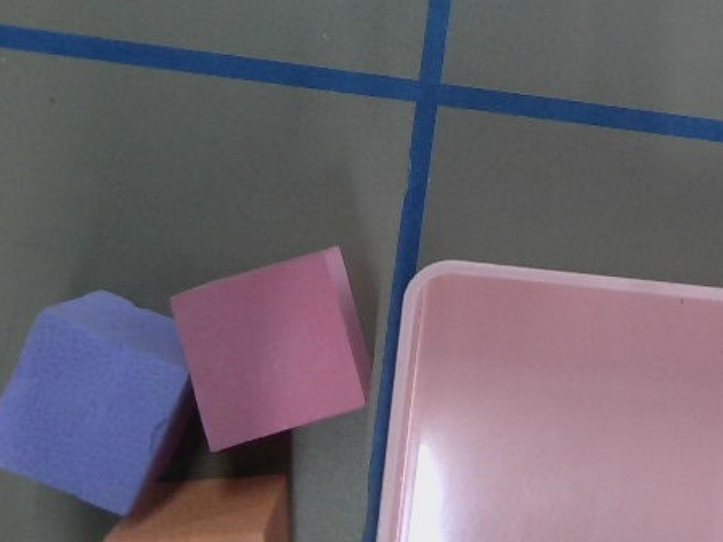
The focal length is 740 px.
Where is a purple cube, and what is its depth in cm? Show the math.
Pixel: (90, 409)
Edges: (58, 487), (137, 308)
Size in the image = √((137 - 58)² + (487 - 308)²) = 196 px
Actual size ≈ 7.5 cm
Distance from the camera = focal length · actual size / size in the image = 740 · 7.5 / 196 = 28.3 cm
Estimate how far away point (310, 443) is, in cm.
33.6
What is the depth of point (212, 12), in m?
0.333
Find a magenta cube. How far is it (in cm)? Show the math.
Pixel: (273, 344)
Edges: (252, 270), (297, 426)
Size in the image = √((297 - 252)² + (426 - 270)²) = 162 px
Actual size ≈ 6.1 cm
Distance from the camera = focal length · actual size / size in the image = 740 · 6.1 / 162 = 27.9 cm
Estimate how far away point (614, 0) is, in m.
0.345
